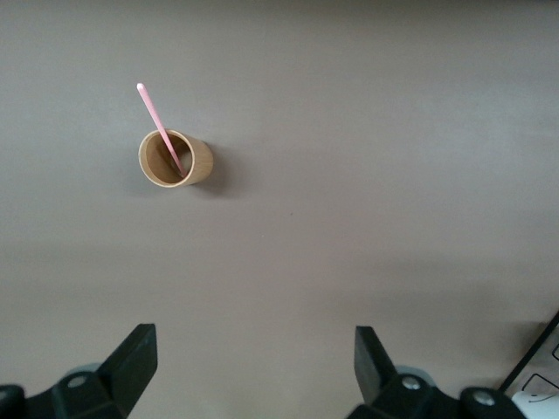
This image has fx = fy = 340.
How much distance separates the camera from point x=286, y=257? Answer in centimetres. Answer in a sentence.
Along the camera's viewing axis, point x=286, y=257 is 61.9 centimetres out.

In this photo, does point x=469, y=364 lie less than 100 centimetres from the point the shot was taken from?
Yes.

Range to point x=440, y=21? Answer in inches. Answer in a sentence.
Measured from the camera, point x=440, y=21 is 22.2 inches away.

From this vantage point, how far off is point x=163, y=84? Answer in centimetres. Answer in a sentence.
The estimated depth of point x=163, y=84 from the camera is 58.5 centimetres.

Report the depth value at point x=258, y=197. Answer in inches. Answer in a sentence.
The distance from the camera to point x=258, y=197 is 23.9 inches.

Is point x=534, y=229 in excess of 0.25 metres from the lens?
Yes.

